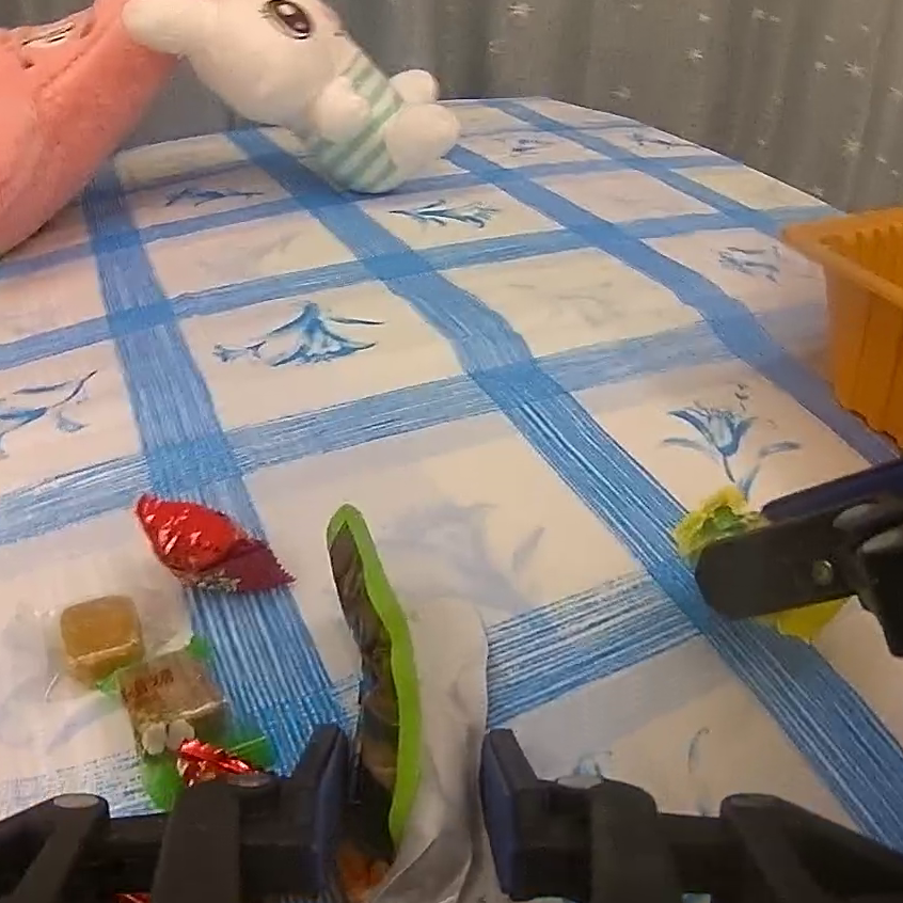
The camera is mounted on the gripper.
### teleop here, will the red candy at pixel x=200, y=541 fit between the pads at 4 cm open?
yes

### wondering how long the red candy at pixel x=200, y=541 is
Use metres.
about 0.043 m

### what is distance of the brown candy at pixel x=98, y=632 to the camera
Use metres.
about 0.184 m

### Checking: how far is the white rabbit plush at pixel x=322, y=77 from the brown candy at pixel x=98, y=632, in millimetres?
about 320 mm

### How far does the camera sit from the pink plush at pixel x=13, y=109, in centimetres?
about 30.9 cm

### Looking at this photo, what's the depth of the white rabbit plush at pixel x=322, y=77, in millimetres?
about 360 mm

